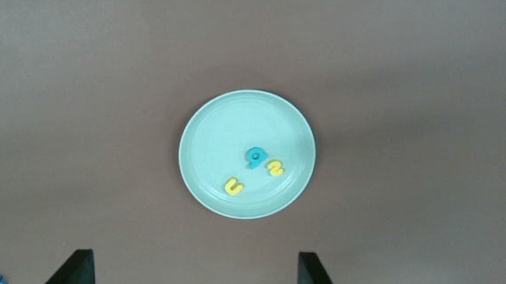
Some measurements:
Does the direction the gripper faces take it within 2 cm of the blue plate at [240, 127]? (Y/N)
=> N
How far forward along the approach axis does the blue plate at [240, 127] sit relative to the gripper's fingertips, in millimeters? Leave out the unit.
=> 351
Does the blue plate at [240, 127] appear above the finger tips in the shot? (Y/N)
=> Y
